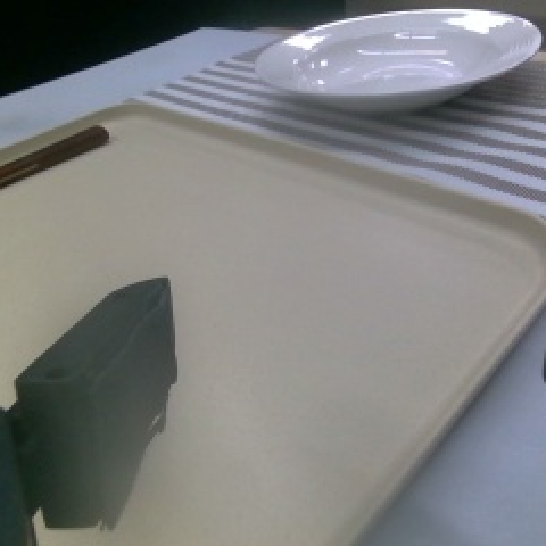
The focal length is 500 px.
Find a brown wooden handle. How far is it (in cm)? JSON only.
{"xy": [87, 139], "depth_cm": 36.6}
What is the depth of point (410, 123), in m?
0.338
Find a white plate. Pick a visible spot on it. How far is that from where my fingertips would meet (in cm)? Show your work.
Where the fingertips would meet: at (354, 301), depth ≈ 11.2 cm
White plate: at (394, 62), depth ≈ 41.9 cm
Forward = object depth − fingertip depth = 41.9 − 11.2 = 30.7 cm
Right of the fingertips ≈ 5.9 cm
Down from the fingertips ≈ -18.5 cm
Distance = √(forward² + right² + down²) = √(30.7² + 5.9² + (-18.5)²) = 36.3 cm
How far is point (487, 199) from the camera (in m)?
0.232
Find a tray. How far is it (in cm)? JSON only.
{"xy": [365, 280], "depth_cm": 21.1}
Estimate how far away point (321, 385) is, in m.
0.171
